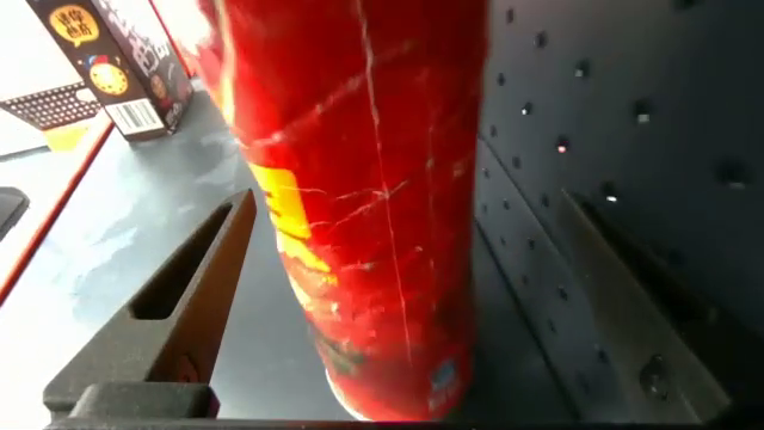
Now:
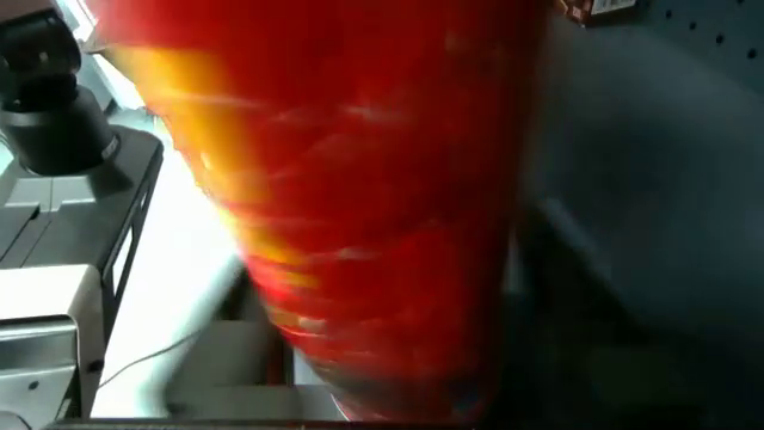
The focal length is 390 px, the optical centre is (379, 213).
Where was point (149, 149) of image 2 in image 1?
[7, 207]
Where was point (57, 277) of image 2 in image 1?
out of view
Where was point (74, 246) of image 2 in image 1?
out of view
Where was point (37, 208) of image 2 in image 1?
out of view
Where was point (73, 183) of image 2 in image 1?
out of view
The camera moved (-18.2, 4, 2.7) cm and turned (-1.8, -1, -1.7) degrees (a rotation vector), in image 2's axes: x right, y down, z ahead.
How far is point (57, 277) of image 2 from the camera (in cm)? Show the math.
Match in image 1: out of view, so can't triangulate
Depth by eye ≈ 32.4 cm
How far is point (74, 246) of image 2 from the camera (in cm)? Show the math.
Match in image 1: out of view, so can't triangulate
Depth by eye ≈ 35.2 cm
